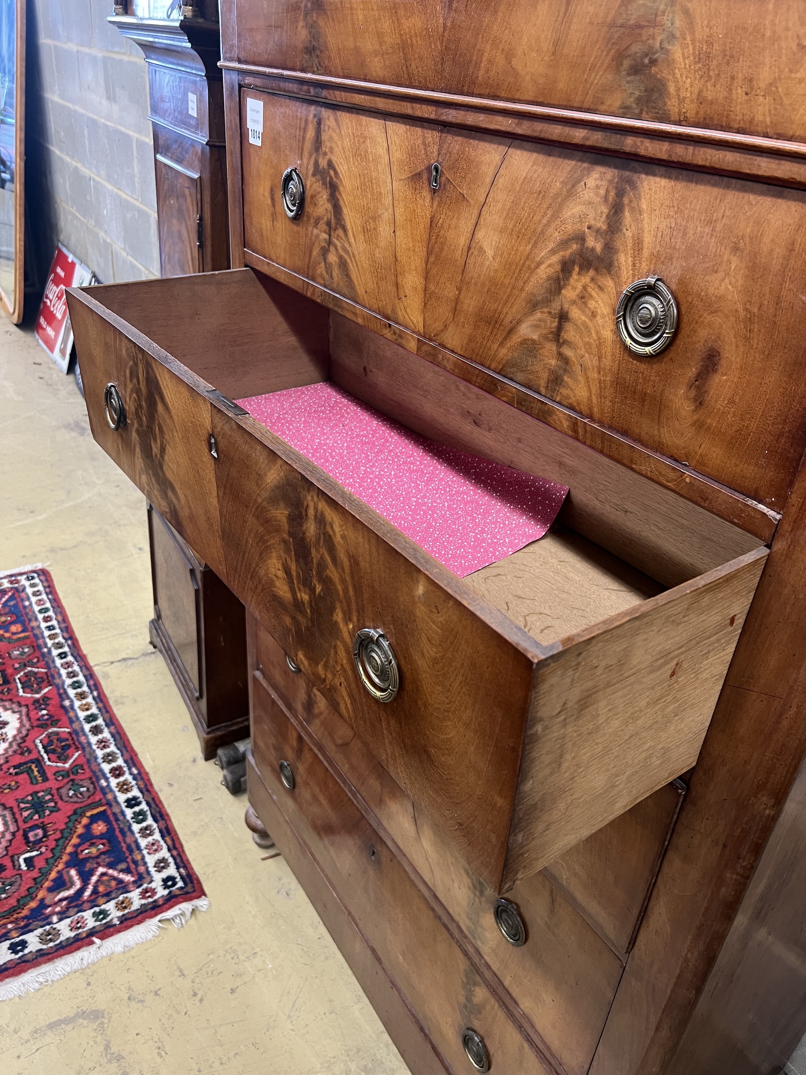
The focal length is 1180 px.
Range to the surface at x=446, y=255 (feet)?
4
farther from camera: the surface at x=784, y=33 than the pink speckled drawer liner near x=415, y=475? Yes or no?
no
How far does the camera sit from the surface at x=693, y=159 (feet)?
3
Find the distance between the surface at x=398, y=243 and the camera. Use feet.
4
